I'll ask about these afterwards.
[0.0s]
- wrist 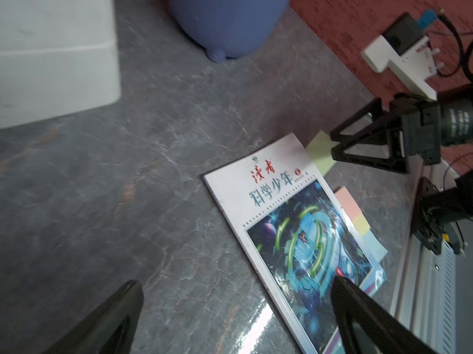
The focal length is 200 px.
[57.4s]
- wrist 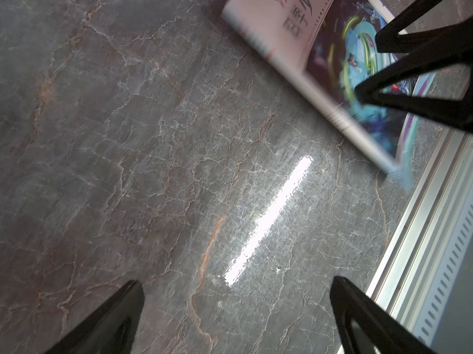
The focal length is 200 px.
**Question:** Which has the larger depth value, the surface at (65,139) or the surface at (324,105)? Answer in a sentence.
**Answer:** Comparing the surface at (65,139) with the surface at (324,105), the object at greater depth is the surface at (324,105).

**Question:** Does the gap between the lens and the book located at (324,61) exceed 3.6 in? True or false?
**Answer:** true

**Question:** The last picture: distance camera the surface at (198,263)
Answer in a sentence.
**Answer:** The distance between the camera and the surface at (198,263) comes out to 7.1 in.

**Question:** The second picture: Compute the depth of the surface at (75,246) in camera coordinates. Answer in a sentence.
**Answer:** The z-distance from the camera to the surface at (75,246) is 6.1 in.

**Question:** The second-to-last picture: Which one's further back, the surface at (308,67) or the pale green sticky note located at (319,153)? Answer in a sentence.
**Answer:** Between the surface at (308,67) and the pale green sticky note located at (319,153), the more distant from the lens is the surface at (308,67).

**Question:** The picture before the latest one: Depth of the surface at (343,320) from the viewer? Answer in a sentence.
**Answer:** The z-distance from the camera to the surface at (343,320) is 3.4 in.

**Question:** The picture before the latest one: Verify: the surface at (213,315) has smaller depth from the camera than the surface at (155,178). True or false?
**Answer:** true

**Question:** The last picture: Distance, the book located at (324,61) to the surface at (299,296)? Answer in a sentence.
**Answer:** A string stretched from the book located at (324,61) to the surface at (299,296) would measure 9.4 in.

